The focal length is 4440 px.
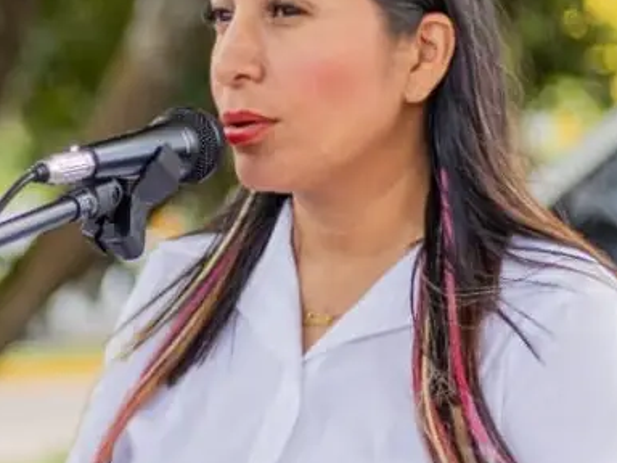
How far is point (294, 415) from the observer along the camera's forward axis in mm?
4421

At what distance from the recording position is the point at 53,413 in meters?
40.3

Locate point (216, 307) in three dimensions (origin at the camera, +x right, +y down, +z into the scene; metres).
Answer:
(-0.10, 0.08, 4.69)

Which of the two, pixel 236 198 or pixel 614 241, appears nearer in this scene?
pixel 236 198

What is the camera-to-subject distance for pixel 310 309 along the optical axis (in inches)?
182

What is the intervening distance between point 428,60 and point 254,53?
25 cm

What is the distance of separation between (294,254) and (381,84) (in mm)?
357

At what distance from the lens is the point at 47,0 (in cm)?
1881

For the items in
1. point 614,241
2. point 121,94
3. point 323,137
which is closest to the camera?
point 323,137

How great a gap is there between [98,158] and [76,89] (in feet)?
49.5

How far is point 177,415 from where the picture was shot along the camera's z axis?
460cm

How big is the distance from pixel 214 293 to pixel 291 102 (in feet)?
1.34

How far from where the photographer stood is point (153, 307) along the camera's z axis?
4.90 metres

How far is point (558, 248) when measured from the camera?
4451 millimetres

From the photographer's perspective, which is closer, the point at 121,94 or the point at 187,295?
the point at 187,295

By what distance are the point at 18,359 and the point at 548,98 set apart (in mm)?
30006

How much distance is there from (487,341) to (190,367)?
0.46 metres

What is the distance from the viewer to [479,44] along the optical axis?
4611 mm

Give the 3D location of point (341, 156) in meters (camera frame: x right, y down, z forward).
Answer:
(0.03, -0.07, 4.43)

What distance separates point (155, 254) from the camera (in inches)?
198

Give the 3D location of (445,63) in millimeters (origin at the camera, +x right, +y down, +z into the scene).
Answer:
(141, -172, 4556)

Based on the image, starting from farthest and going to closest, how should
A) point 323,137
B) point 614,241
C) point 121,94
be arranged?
point 121,94 → point 614,241 → point 323,137
